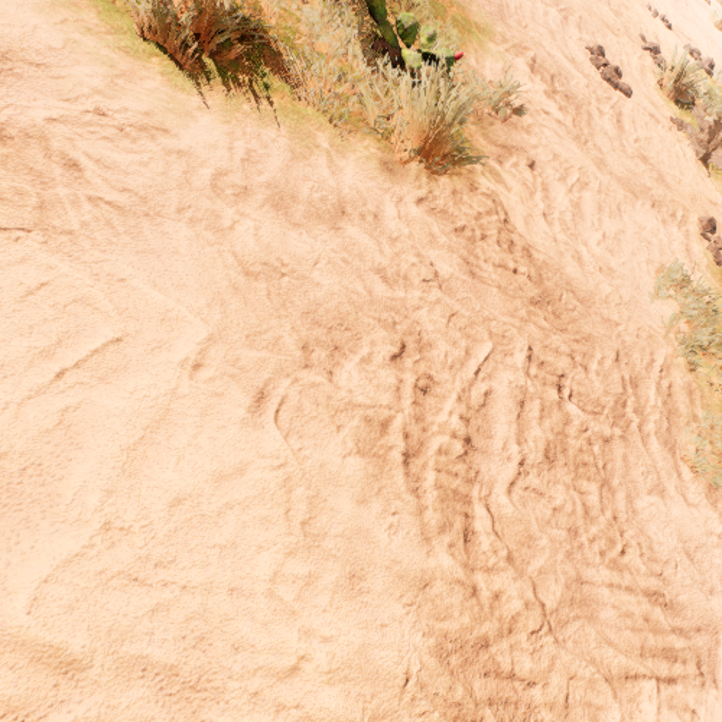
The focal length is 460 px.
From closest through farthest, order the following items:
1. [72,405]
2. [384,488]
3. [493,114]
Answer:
[72,405] → [384,488] → [493,114]

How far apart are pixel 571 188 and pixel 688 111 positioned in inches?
158

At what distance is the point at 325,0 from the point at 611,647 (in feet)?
11.3

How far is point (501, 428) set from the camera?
180 cm

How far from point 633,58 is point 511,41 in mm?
2703

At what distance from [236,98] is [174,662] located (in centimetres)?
203

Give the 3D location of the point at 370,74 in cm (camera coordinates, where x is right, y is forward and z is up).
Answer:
(6, 252, 148)

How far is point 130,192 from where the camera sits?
1.63 m

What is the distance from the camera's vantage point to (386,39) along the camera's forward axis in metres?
2.62

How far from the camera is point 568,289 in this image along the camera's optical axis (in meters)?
2.49

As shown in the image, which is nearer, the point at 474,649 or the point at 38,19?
the point at 474,649

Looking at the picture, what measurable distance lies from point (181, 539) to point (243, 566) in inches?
6.7

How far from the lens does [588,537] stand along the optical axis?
1.75 m

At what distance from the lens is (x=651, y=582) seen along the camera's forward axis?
1.73 metres

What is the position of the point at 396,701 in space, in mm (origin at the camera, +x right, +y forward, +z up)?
(98, 1190, -924)

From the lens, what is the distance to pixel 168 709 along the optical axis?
1023mm

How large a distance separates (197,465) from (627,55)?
6.72 m

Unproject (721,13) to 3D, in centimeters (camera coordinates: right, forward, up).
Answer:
(789, 993, 754)

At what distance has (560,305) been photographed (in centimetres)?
240

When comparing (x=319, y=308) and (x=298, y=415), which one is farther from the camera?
(x=319, y=308)

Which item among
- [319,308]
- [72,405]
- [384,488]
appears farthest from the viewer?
[319,308]

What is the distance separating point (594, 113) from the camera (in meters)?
3.98

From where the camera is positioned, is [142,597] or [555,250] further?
[555,250]
